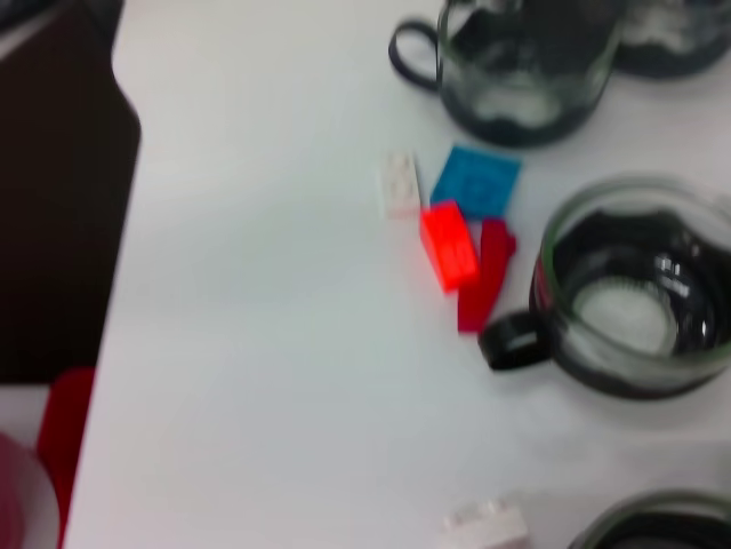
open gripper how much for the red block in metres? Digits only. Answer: 0.018
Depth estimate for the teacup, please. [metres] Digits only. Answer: 0.274
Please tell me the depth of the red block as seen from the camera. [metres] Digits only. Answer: 0.280
